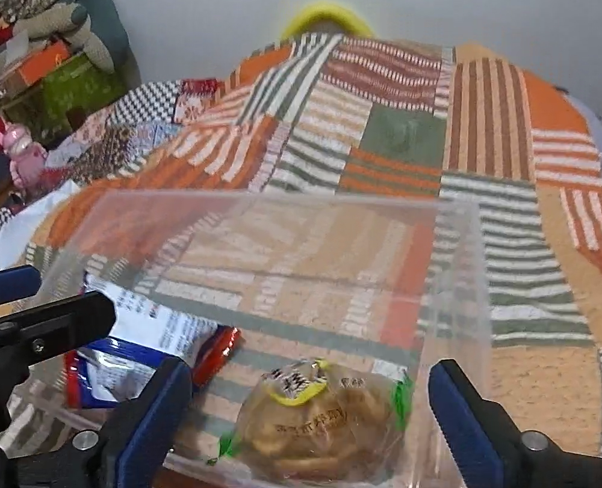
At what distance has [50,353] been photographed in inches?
4.12

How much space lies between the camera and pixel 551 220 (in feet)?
1.156

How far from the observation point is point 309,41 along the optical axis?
0.597m

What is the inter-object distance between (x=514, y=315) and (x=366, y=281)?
0.107 metres

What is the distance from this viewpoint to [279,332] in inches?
9.29

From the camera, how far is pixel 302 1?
121.0cm

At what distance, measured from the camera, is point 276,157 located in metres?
0.437

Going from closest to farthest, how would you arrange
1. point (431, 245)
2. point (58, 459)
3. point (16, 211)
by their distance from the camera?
point (58, 459)
point (431, 245)
point (16, 211)

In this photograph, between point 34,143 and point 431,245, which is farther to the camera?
point 34,143

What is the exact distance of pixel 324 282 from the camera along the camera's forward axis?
0.260m

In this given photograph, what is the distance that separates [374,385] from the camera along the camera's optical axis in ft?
0.510

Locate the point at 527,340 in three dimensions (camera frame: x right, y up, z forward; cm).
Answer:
(14.3, -5.9, 19.8)

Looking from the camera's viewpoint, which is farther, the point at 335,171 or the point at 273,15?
the point at 273,15

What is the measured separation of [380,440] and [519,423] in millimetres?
88

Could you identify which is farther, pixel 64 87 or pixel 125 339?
pixel 64 87

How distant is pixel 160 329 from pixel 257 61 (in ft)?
1.953

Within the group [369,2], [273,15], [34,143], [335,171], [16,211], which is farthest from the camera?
[273,15]

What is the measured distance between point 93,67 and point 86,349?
5.324 feet

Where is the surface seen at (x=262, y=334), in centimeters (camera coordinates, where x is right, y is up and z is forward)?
(-2.5, -5.8, 23.6)

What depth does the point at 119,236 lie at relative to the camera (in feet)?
0.878

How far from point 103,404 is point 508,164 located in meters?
0.491

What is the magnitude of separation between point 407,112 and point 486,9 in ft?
3.426

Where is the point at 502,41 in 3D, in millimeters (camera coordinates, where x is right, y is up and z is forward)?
(766, 804, 1132)
